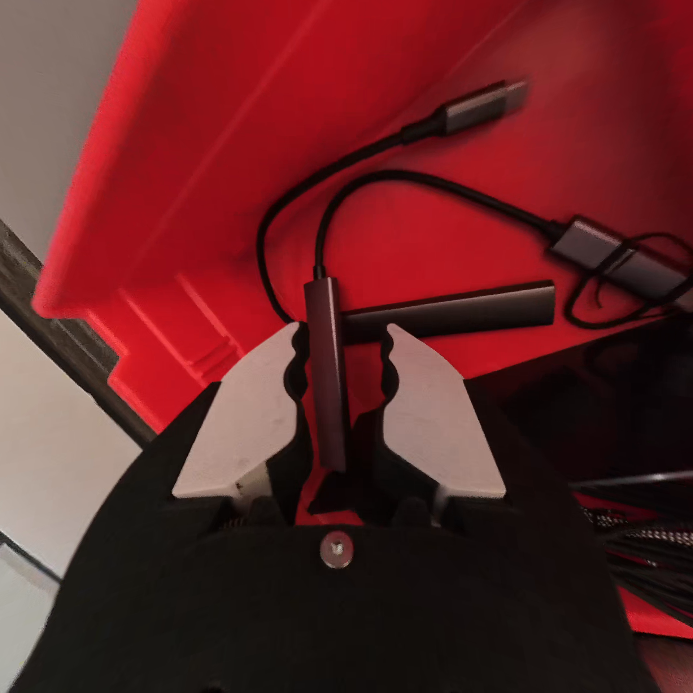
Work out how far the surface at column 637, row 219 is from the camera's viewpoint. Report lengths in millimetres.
Roughly 113 millimetres.
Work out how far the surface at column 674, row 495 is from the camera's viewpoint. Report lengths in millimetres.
Roughly 134 millimetres.
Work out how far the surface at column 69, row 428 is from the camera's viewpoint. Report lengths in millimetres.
Roughly 1848 millimetres.
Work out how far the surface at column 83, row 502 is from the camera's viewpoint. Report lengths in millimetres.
Roughly 1774 millimetres.
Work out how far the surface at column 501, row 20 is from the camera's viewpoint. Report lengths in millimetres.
Roughly 100 millimetres.
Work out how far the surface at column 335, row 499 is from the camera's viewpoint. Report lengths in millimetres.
Roughly 148 millimetres.
